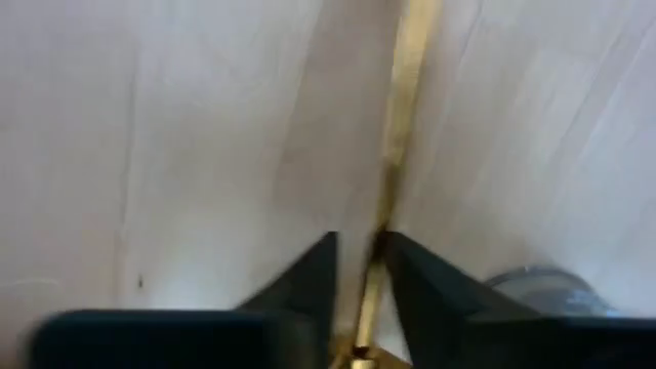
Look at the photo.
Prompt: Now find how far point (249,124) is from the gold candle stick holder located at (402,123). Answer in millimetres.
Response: 49 millimetres

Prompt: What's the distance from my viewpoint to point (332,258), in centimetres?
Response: 8.5 centimetres

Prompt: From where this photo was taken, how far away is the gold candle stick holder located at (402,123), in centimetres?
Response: 10.9 centimetres

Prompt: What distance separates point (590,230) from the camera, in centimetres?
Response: 13.1 centimetres

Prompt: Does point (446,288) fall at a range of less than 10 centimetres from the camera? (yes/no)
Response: yes

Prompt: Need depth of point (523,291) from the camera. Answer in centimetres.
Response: 13.2 centimetres

